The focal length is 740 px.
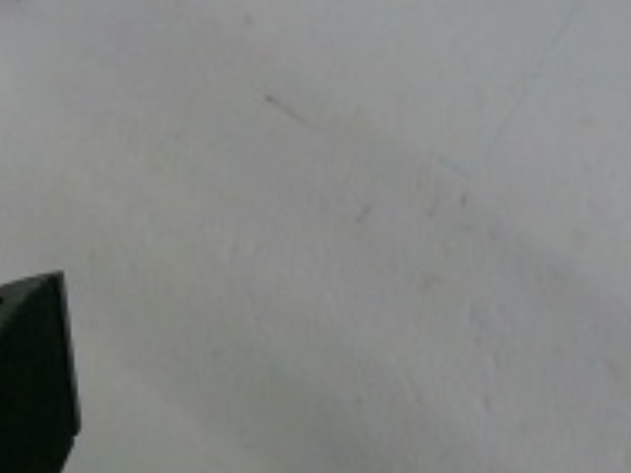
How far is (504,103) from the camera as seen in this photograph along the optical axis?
0.228 m

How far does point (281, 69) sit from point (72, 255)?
0.274 ft

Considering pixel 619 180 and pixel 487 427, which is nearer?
pixel 487 427

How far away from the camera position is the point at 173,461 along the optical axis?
0.641 feet

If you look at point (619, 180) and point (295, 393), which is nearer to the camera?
point (295, 393)

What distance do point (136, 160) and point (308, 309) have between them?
6.7 cm

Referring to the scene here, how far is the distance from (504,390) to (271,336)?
6.7cm

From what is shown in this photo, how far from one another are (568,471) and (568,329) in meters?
0.039

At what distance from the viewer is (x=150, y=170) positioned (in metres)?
0.215

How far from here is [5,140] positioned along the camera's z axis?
21.4 cm

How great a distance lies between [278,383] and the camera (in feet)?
0.665

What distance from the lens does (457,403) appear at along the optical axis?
0.672ft

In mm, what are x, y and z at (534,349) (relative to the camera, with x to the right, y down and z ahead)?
(62, 32, 210)

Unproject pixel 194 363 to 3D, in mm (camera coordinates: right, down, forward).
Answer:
(-34, 35, 202)

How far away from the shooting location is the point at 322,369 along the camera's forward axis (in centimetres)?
20.4

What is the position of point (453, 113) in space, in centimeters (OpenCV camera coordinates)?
(4.2, -3.7, 22.6)

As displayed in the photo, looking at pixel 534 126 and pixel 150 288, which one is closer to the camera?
pixel 150 288

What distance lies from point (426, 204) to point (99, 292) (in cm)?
9.8

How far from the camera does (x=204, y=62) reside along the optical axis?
22.4cm

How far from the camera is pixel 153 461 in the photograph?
0.640 ft

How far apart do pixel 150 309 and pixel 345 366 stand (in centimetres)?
5.7
